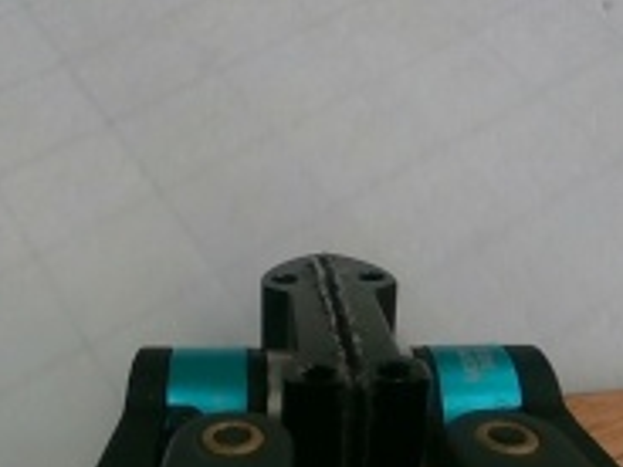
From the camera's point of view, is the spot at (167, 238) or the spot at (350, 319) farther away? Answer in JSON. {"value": "spot at (167, 238)"}
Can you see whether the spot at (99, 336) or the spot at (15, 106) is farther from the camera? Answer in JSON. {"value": "spot at (15, 106)"}
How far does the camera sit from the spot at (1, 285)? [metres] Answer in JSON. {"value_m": 0.117}
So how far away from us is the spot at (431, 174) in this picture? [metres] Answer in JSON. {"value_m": 0.133}
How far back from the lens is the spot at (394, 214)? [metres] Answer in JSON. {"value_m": 0.128}
